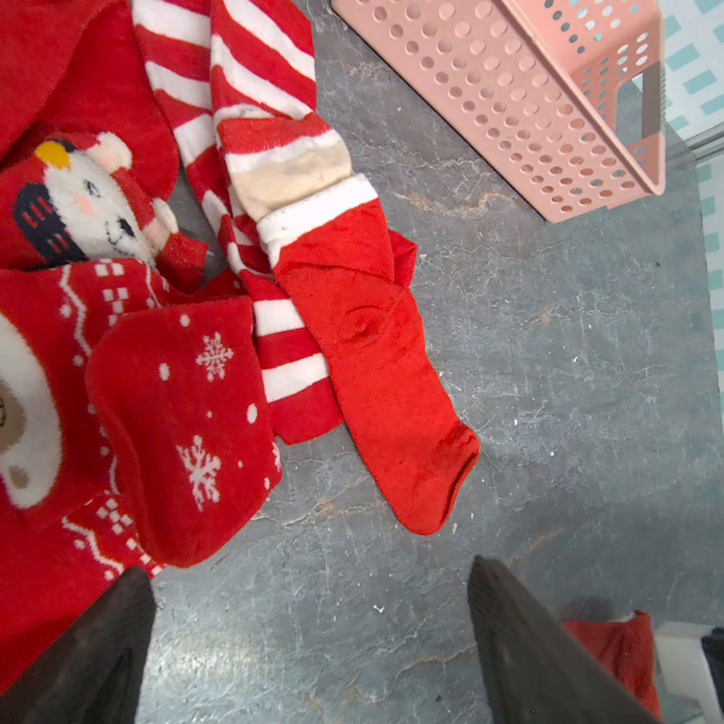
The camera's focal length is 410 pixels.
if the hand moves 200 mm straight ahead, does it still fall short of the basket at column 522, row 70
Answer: Yes
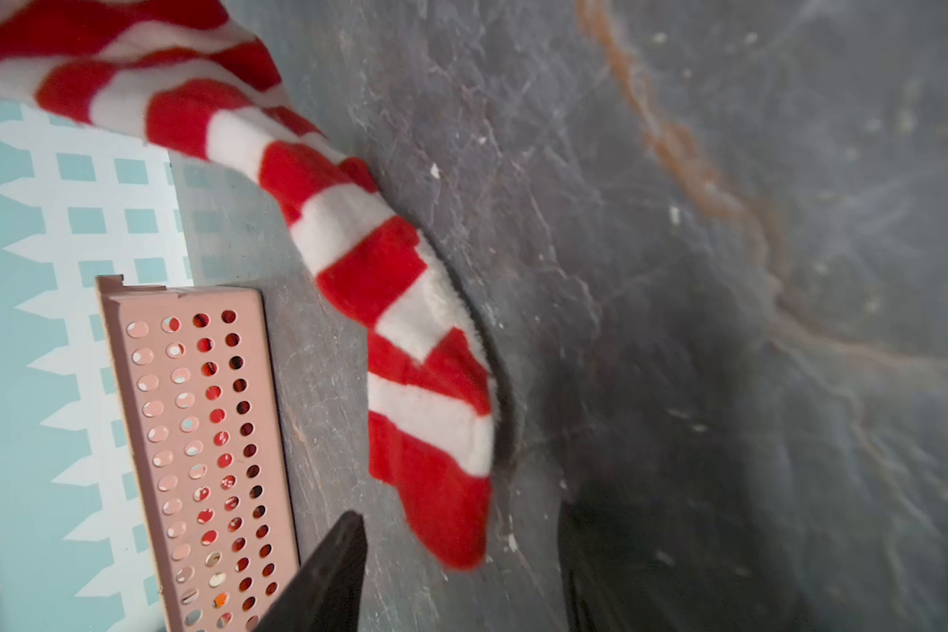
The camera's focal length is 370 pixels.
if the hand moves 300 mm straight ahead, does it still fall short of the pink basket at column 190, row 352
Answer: No
